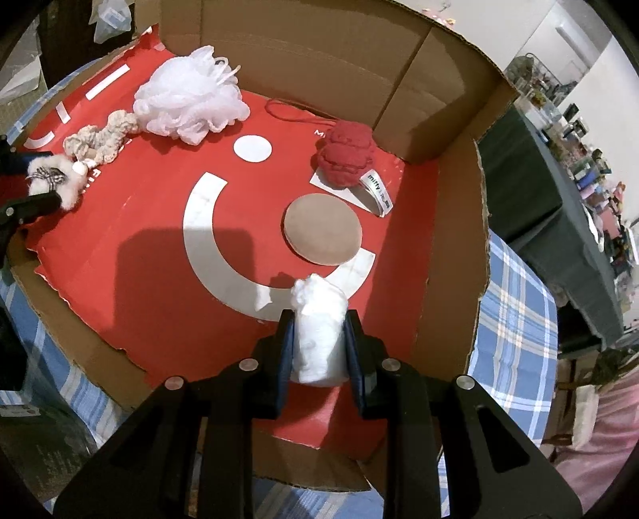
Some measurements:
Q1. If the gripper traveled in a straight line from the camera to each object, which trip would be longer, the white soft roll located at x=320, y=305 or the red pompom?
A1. the red pompom

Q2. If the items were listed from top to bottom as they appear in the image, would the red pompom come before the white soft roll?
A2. yes

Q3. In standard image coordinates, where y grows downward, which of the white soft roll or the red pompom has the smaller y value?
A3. the red pompom

